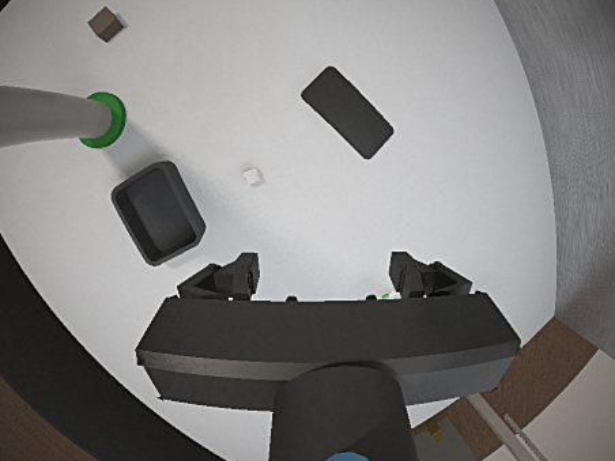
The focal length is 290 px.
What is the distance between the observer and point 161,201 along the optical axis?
0.412 m

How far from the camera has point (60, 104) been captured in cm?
20.9

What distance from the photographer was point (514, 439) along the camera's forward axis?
1090 mm

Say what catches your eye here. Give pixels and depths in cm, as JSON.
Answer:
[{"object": "cube", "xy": [105, 25], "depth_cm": 28.2}, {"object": "bin", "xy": [158, 212], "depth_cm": 41.6}, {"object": "block", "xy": [251, 176], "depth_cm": 41.4}, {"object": "phone", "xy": [347, 112], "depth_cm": 42.6}]

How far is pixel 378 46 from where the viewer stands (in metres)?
0.410

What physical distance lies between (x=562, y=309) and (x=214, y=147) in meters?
1.125

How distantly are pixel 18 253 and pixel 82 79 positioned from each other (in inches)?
14.19

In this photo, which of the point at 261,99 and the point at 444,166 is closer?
the point at 261,99

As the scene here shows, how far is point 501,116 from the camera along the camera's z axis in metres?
0.488

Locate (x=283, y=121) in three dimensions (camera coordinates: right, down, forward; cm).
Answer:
(-3.6, -16.6, 42.0)

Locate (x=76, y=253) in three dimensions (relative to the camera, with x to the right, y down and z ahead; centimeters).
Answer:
(-41.3, 3.7, 40.2)

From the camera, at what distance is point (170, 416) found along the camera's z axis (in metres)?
0.540

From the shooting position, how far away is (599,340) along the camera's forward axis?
1.743 feet

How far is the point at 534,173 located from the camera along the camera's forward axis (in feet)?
1.796

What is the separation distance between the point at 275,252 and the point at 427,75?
16.36 inches

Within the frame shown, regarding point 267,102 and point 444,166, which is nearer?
point 267,102

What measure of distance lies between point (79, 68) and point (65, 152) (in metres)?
0.145

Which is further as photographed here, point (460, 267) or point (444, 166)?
point (460, 267)
